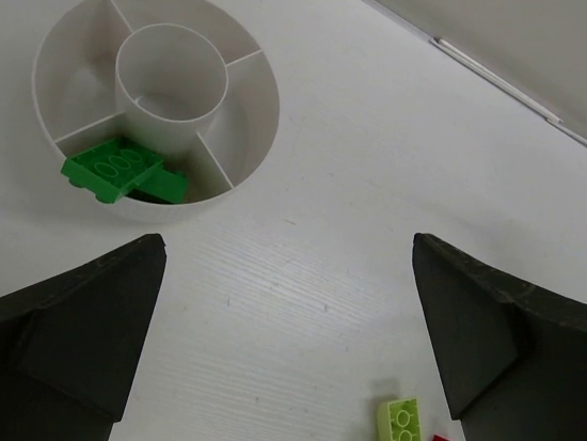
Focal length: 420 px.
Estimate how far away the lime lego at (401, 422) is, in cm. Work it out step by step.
Physical size: about 3.8 cm
Endpoints: (377, 424), (419, 421)
Size in pixels = sqrt((419 - 377)^2 + (424 - 421)^2) = 42 px
Depth = focal length * physical size / size in pixels = 420 * 3.8 / 42 = 38.0 cm
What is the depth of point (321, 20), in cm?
43.9
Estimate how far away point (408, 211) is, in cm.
43.0
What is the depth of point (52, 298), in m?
0.09
